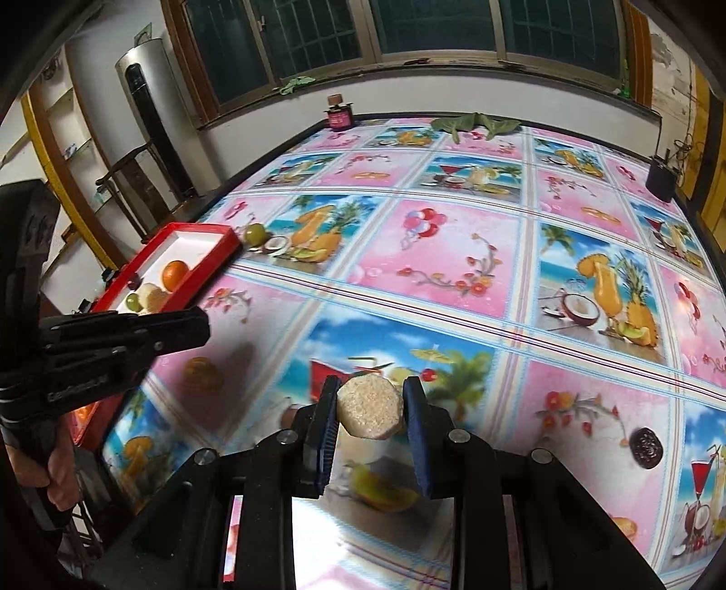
When you look at this picture and think about how far things are from the camera, which would you say is nearer, point (406, 353) or point (401, 106)? Answer in a sentence.
=> Of point (406, 353) and point (401, 106), the one in front from the camera's view is point (406, 353).
I'd like the distance from the camera to point (477, 360). Answer in a sentence.
=> Along the camera's viewing axis, point (477, 360) is 16.0 centimeters out.
How far would I have to move to get from point (406, 353) to point (276, 117) in a straight line? Tell me briefly.
=> Straight-line distance, point (406, 353) to point (276, 117): 174.2 centimeters.
I want to know how far point (183, 143) is from point (401, 106). Answer in a sentence.
=> Between point (183, 143) and point (401, 106), the distance is 147.3 centimeters.
In three-dimensional space, how far apart are point (360, 297) and point (172, 200)? Answer in a sentence.
=> As the crow flies, point (360, 297) to point (172, 200) is 191.9 centimeters.
